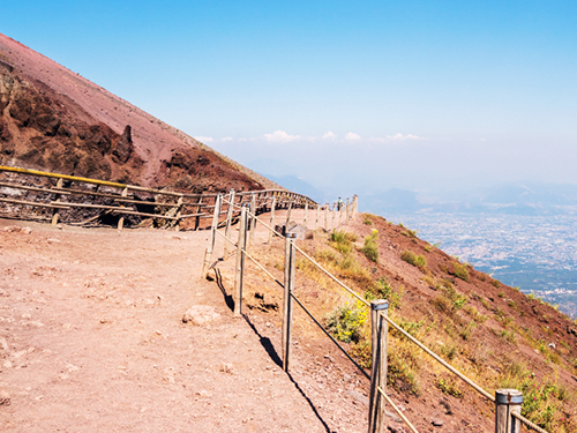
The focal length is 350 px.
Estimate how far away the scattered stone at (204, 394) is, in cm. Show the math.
Edge pixels: (195, 394), (210, 393)
Actual size: about 17.8 cm
Size in the image = sqrt((210 - 195)^2 + (394 - 393)^2) = 15 px
Distance from the camera = focal length * actual size / size in the image = 350 * 17.8 / 15 = 415.3 cm
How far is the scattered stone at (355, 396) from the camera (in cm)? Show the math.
Edge pixels: (345, 390), (368, 403)
Actual size: about 36.7 cm
Size in the image = sqrt((368 - 345)^2 + (403 - 390)^2) = 26 px
Distance from the camera = focal length * actual size / size in the image = 350 * 36.7 / 26 = 494.0 cm
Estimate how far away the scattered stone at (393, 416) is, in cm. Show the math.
Edge pixels: (384, 411), (402, 421)
Actual size: about 27.4 cm
Size in the image = sqrt((402 - 384)^2 + (421 - 411)^2) = 21 px
Distance from the camera = focal length * actual size / size in the image = 350 * 27.4 / 21 = 456.7 cm
